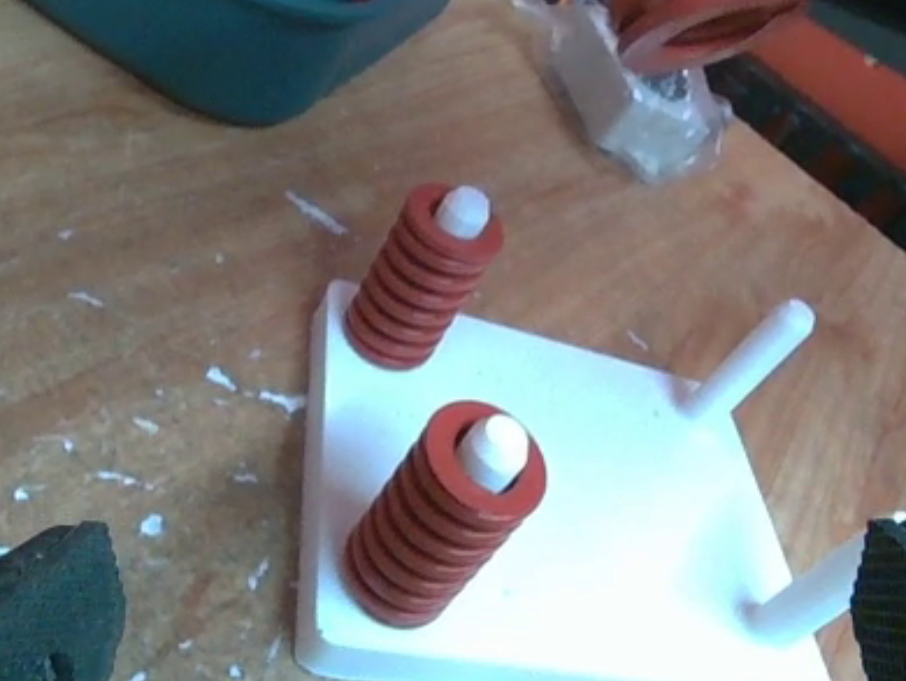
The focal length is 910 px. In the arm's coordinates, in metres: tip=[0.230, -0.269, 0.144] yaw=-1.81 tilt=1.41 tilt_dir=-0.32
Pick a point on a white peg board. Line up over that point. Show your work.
White peg board: pixel (628, 540)
Going straight down, the gripper lands: below the image
Offset right in the image ≈ 0.102 m
Offset up in the image ≈ 0.110 m
Image right, in the arm's axes = (cos(yaw), sin(yaw)) = (cos(-1.81), sin(-1.81)) = (-0.237, -0.972)
Image up, in the arm's axes = (-sin(yaw), cos(yaw)) = (0.972, -0.237)
Move = offset right × image right + offset up × image up = 0.102 × (-0.237, -0.972) + 0.110 × (0.972, -0.237) = (0.083, -0.125) m
Target = tip + move = (0.230, -0.269) + (0.083, -0.125) = (0.313, -0.394) m
Distance to move = √(0.083² + (-0.125)²) = 0.150 m
Already lined up (within 0.02 m)? 0.150 ≥ 0.02, so no
